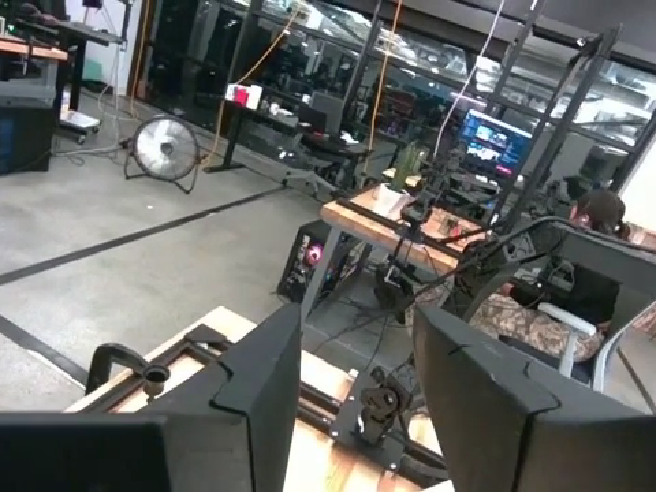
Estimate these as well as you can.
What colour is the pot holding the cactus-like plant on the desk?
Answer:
White
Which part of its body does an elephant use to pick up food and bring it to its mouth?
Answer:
Its trunk
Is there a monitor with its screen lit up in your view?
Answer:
Yes, a monitor across the room is switched on.
Which is nearer to the camera, would you say: point 25,23 or point 459,52? Reply in plain English.
Answer:
That would be point 25,23.
What's the length of the vector from the round fan located at 163,142 to point 25,23? Reply in plain English.
Answer:
They're about 132 cm apart.
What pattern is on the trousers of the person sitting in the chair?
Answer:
The trousers have a camouflage pattern.
Say the depth of the round fan located at 163,142. Reply in plain English.
Answer:
It's 393 cm away.
Camera-to-point 282,67 range? Reply in plain English.
Answer:
491 cm or so.
